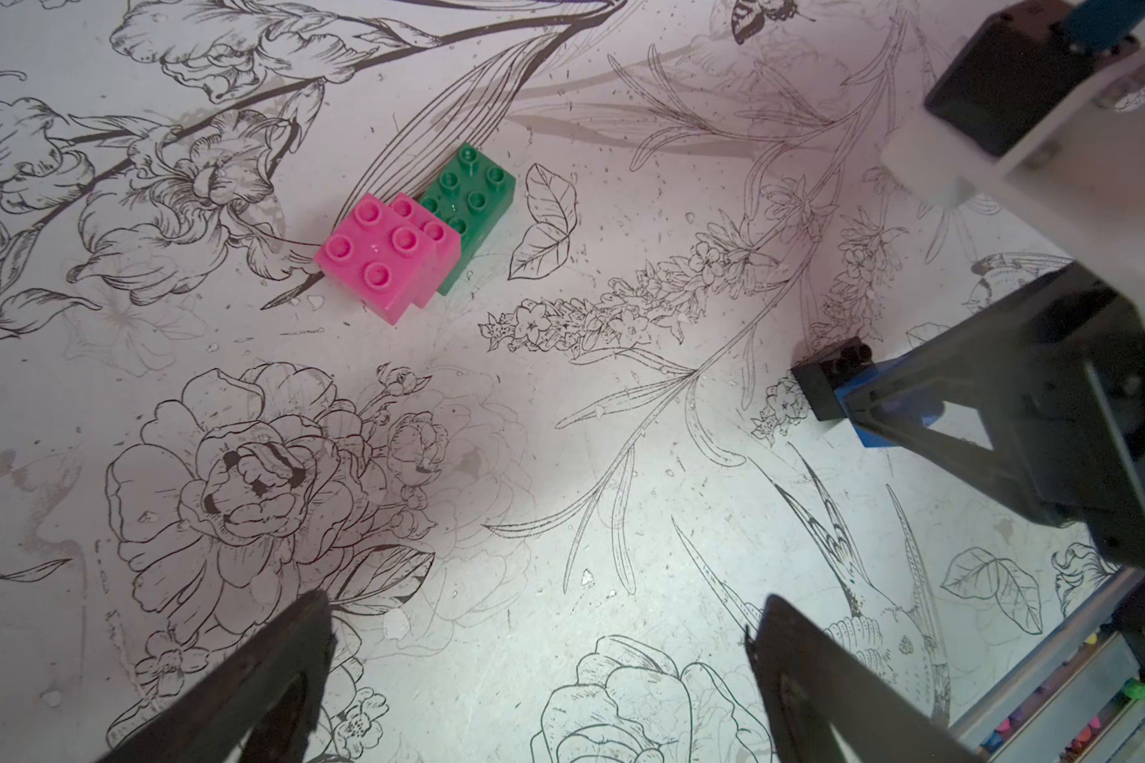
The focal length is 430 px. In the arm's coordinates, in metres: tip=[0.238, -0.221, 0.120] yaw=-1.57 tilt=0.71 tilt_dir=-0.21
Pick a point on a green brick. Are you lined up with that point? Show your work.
Green brick: pixel (469, 195)
Going straight down, the gripper lands at: (504, 545)
Error right in the picture: about -0.022 m
Error up in the picture: about 0.151 m
Picture right, in the arm's axes = (cos(yaw), sin(yaw)) = (cos(-1.57), sin(-1.57)) = (0.001, -1.000)
Picture up, in the arm's axes = (-sin(yaw), cos(yaw)) = (1.000, 0.001)
Move = error right * picture right + error up * picture up = -0.022 * (0.001, -1.000) + 0.151 * (1.000, 0.001) = (0.151, 0.022) m
Target = tip + move = (0.238, -0.221) + (0.151, 0.022) = (0.389, -0.199) m
Length of the move = sqrt(0.151^2 + 0.022^2) = 0.153 m
Lined up (within 0.02 m)? 0.153 >= 0.02, so no
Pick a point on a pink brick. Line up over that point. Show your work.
Pink brick: pixel (447, 246)
Going straight down, the gripper lands at: (504, 545)
Error right in the picture: about -0.030 m
Error up in the picture: about 0.118 m
Picture right, in the arm's axes = (cos(yaw), sin(yaw)) = (cos(-1.57), sin(-1.57)) = (0.001, -1.000)
Picture up, in the arm's axes = (-sin(yaw), cos(yaw)) = (1.000, 0.001)
Move = error right * picture right + error up * picture up = -0.030 * (0.001, -1.000) + 0.118 * (1.000, 0.001) = (0.118, 0.030) m
Target = tip + move = (0.238, -0.221) + (0.118, 0.030) = (0.356, -0.191) m
Length of the move = sqrt(0.118^2 + 0.030^2) = 0.122 m
Lined up before moving (within 0.02 m)? 0.122 >= 0.02, so no
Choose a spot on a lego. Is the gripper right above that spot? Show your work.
Lego: pixel (380, 253)
Going straight down, the gripper lands at: (504, 545)
Error right in the picture: about -0.052 m
Error up in the picture: about 0.103 m
Picture right, in the arm's axes = (cos(yaw), sin(yaw)) = (cos(-1.57), sin(-1.57)) = (0.001, -1.000)
Picture up, in the arm's axes = (-sin(yaw), cos(yaw)) = (1.000, 0.001)
Move = error right * picture right + error up * picture up = -0.052 * (0.001, -1.000) + 0.103 * (1.000, 0.001) = (0.103, 0.052) m
Target = tip + move = (0.238, -0.221) + (0.103, 0.052) = (0.341, -0.169) m
Length of the move = sqrt(0.103^2 + 0.052^2) = 0.115 m
Lined up (within 0.02 m)? 0.115 >= 0.02, so no
